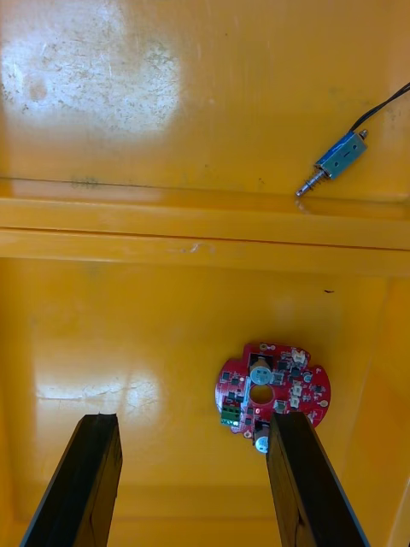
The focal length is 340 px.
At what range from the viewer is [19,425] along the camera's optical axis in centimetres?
28.4

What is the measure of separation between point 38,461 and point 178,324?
184 millimetres

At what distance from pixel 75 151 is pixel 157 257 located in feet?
0.337

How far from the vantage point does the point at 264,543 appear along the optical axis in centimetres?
32.3

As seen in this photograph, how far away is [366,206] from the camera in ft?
0.760

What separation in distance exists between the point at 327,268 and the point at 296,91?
0.119 meters

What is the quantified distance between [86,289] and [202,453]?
0.594ft

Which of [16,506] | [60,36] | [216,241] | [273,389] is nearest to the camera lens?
[216,241]

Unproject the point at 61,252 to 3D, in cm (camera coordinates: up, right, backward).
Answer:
(0.7, -7.0, -17.3)

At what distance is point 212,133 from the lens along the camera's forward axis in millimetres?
221

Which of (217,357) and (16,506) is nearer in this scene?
(217,357)

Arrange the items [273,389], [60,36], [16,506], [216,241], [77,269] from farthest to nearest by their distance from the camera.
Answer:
[16,506], [273,389], [77,269], [60,36], [216,241]

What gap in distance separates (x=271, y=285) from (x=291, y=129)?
0.361ft

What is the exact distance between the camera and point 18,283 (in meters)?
0.246

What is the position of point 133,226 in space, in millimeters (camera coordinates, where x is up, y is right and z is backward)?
(19, -32, -171)

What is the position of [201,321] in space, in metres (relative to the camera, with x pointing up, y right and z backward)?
(-0.044, 0.003, -0.260)

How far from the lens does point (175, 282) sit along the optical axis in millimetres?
250

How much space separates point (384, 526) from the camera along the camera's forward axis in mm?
261

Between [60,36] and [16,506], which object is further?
[16,506]

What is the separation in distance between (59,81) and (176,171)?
0.091 metres

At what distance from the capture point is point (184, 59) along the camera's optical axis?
207 mm

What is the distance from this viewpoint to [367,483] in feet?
0.912

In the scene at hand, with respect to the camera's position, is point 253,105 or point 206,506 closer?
point 253,105
